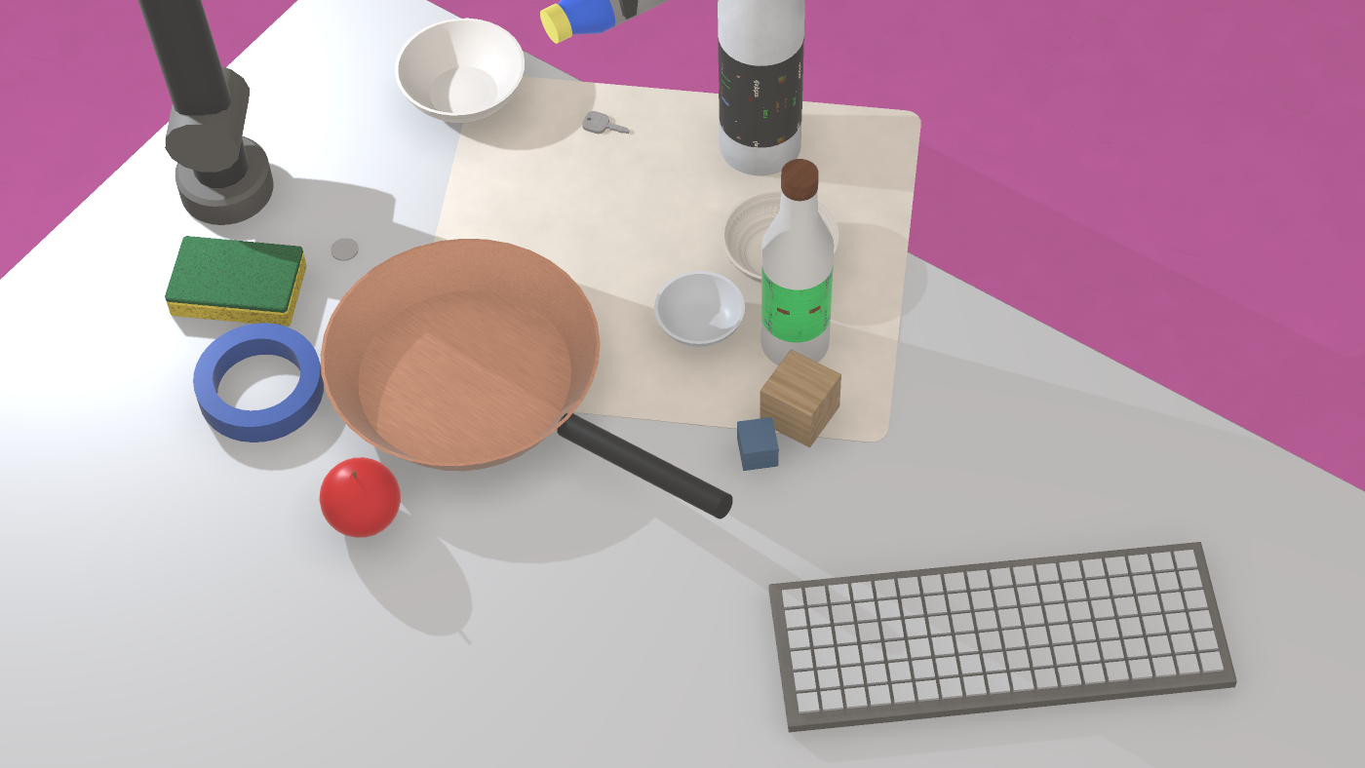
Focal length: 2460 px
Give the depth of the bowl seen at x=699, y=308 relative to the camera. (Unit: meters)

2.18

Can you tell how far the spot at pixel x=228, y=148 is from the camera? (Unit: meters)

2.17

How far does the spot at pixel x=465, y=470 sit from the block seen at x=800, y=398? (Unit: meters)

0.29

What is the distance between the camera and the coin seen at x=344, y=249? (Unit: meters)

2.23

